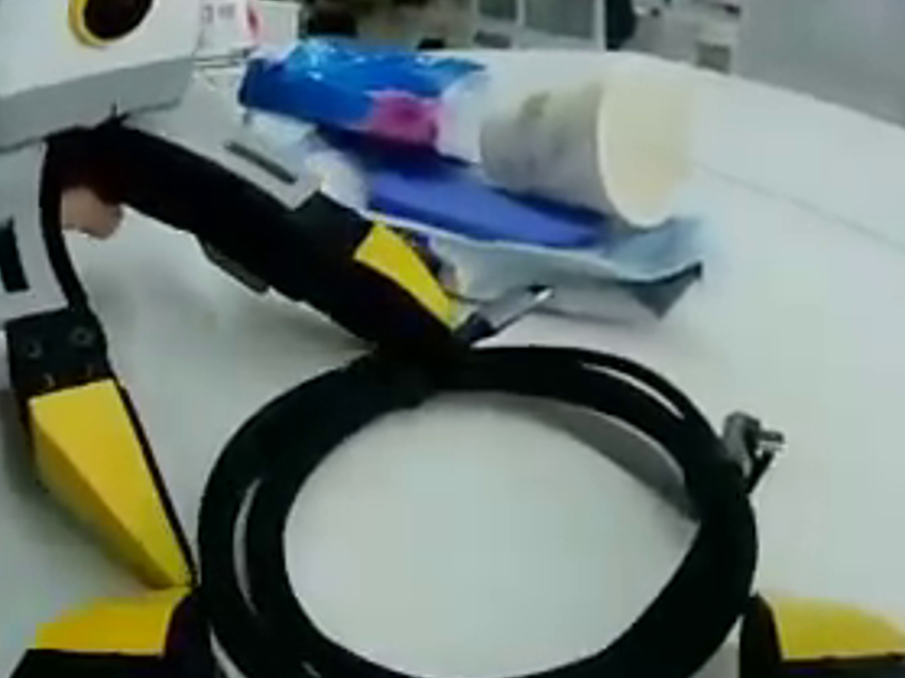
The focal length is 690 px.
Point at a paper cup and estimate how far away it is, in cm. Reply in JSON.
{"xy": [604, 141], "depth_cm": 27.3}
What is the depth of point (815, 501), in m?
0.17
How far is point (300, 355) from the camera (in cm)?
21.7
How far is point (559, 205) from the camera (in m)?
0.31
